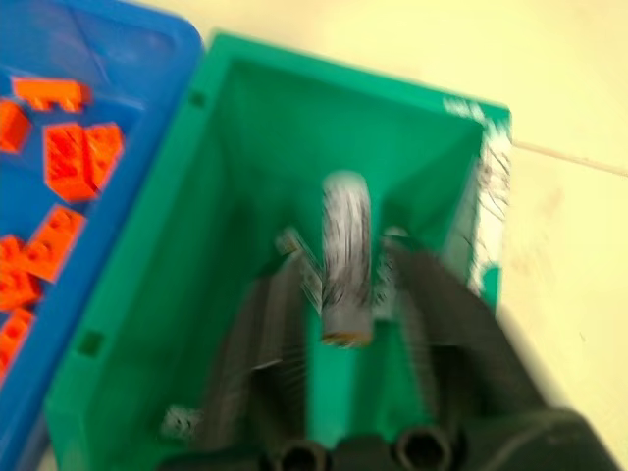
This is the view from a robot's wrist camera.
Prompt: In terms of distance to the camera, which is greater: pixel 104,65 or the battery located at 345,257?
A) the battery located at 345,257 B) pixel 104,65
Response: B)

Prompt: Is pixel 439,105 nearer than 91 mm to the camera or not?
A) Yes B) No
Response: B)

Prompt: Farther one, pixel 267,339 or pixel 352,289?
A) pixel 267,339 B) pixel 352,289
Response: B)

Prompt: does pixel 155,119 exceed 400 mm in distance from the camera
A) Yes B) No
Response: B)

